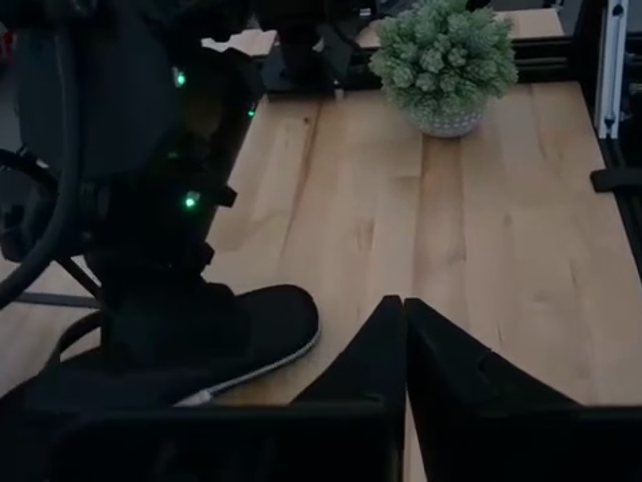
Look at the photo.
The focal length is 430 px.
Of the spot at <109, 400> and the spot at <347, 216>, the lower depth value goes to the spot at <109, 400>.
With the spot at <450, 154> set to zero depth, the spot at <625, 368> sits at -18.3 centimetres.
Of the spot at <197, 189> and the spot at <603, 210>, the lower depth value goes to the spot at <197, 189>.
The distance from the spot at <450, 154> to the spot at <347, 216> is 14.7 centimetres.
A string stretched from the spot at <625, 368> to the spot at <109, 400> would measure 38.2 centimetres.
